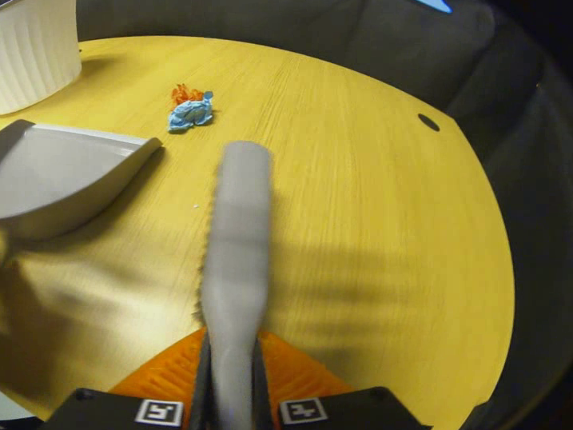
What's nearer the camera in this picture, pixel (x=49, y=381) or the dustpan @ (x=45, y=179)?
pixel (x=49, y=381)
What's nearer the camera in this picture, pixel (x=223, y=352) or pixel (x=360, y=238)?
pixel (x=223, y=352)
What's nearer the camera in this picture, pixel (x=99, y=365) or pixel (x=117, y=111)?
pixel (x=99, y=365)
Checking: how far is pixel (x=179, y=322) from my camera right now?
around 5.0 inches
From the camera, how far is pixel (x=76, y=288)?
around 4.6 inches
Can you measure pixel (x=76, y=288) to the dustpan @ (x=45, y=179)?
around 4.6 inches
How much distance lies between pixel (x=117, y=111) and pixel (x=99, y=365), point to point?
around 10.3 inches
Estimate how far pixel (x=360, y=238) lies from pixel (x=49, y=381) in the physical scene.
around 9.8 inches
